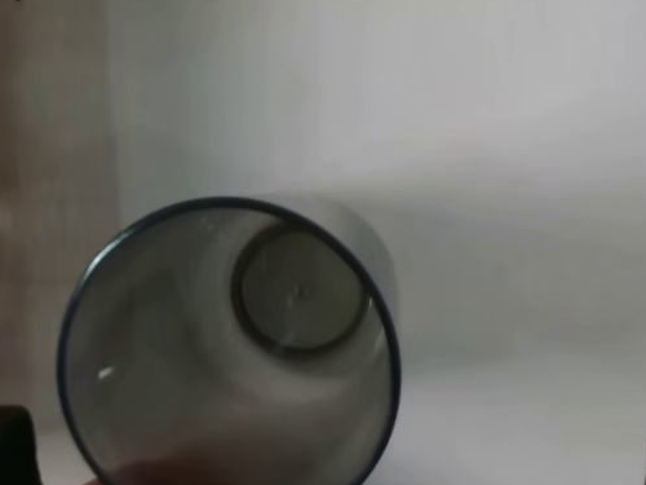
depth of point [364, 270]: 26.8cm.
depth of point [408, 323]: 26.8cm.
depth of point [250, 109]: 26.8cm.
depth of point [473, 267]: 26.4cm.
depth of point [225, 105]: 26.9cm.
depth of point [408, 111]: 26.3cm.
